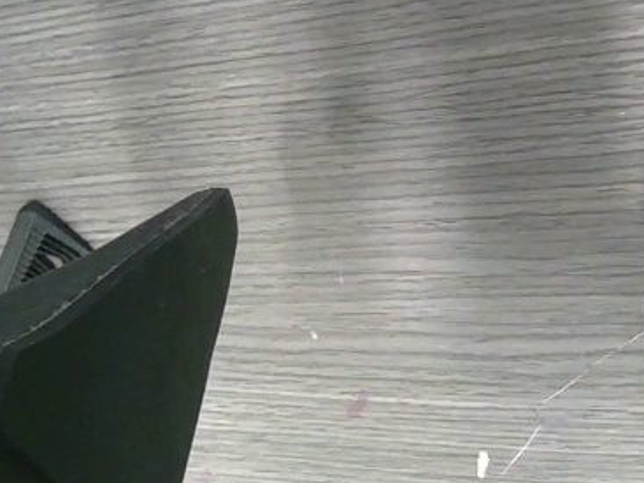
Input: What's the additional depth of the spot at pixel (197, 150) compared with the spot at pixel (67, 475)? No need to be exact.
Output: Approximately 9 cm.
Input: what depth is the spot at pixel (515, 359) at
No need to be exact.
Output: It's roughly 18 cm from the lens.
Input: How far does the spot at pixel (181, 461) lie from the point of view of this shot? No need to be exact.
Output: 14 cm, roughly.
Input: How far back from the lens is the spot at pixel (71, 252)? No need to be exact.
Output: Close to 22 cm.
